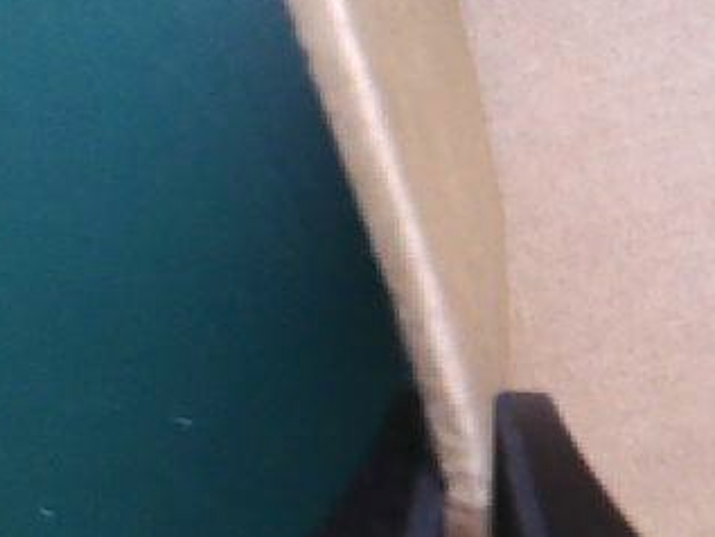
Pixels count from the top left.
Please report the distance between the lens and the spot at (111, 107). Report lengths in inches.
about 7.7 inches
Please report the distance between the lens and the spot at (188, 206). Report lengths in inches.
about 7.8 inches
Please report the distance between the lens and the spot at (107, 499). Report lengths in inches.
about 8.3 inches
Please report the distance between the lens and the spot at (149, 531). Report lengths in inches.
about 8.3 inches
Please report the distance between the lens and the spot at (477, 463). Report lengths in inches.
about 3.9 inches
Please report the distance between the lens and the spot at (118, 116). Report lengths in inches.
about 7.7 inches
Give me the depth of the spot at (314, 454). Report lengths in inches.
about 8.1 inches
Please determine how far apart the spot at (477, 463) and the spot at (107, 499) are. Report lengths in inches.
about 5.0 inches
